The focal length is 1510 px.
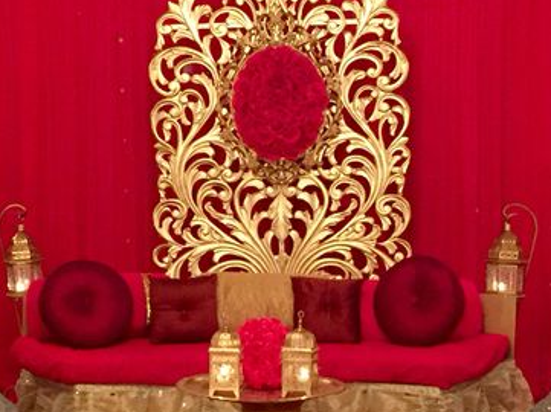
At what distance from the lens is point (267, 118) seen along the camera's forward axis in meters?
5.72

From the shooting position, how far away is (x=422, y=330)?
198 inches

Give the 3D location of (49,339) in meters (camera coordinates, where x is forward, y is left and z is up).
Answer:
(5.17, 0.77, -0.46)

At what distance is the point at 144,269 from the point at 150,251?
0.08 meters

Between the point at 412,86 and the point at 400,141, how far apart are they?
0.27 m

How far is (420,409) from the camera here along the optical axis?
4.80 metres

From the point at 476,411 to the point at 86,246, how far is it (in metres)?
1.89

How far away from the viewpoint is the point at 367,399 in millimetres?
4840

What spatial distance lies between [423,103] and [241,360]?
2.14m

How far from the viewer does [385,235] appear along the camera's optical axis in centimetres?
595

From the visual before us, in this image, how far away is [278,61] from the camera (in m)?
5.73

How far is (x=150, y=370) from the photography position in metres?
4.87

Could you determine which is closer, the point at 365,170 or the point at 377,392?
the point at 377,392

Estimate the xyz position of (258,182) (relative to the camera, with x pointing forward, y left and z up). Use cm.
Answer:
(584, 6, 9)

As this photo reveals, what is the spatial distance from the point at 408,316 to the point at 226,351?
1.16m

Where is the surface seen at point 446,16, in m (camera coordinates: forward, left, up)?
(5.90, -0.66, 0.73)

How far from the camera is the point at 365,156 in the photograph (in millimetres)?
5858

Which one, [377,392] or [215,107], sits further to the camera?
[215,107]

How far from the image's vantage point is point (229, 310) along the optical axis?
5348 millimetres

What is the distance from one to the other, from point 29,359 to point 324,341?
3.31ft

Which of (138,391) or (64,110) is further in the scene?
(64,110)
